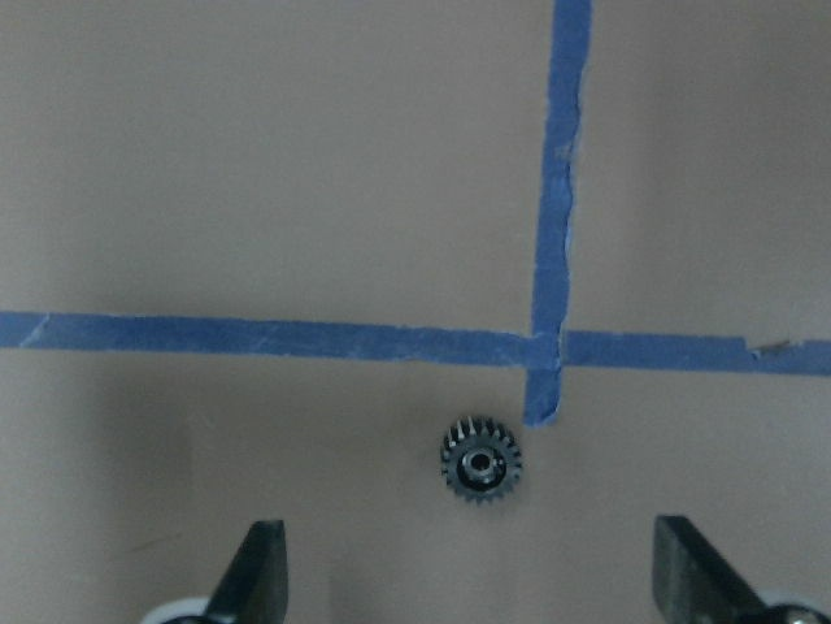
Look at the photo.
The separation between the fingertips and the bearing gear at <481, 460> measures 0.019 meters.
